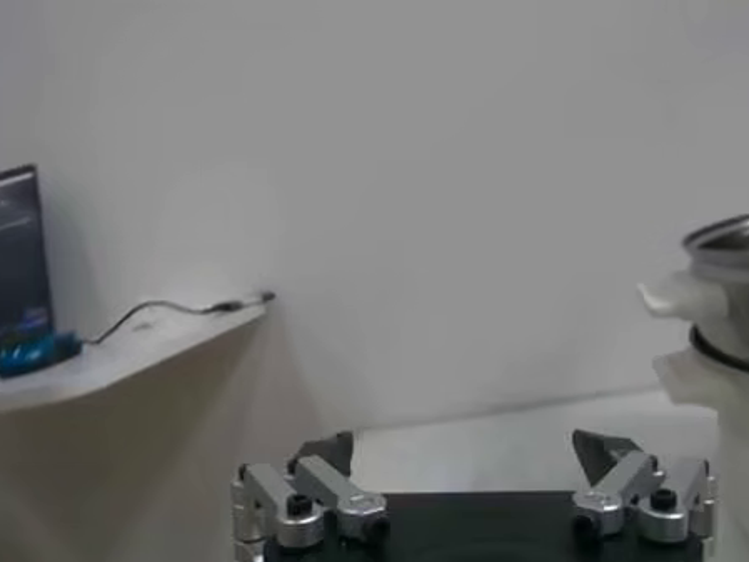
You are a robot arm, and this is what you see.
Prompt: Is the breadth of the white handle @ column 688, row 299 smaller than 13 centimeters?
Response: Yes

